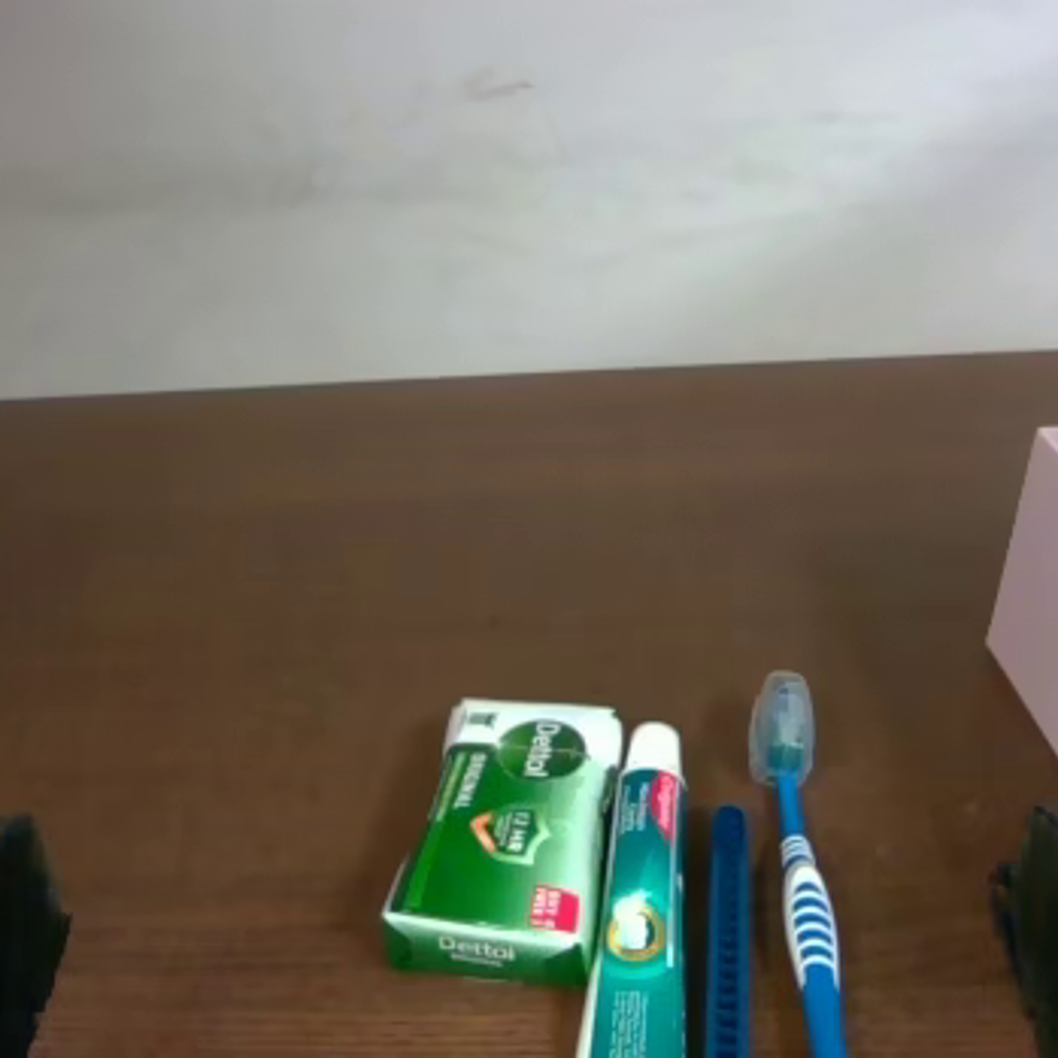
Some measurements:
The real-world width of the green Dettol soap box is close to 0.051 m.
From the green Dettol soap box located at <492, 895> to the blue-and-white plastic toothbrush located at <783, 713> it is 0.117 m.
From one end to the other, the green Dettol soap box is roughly 0.084 m.
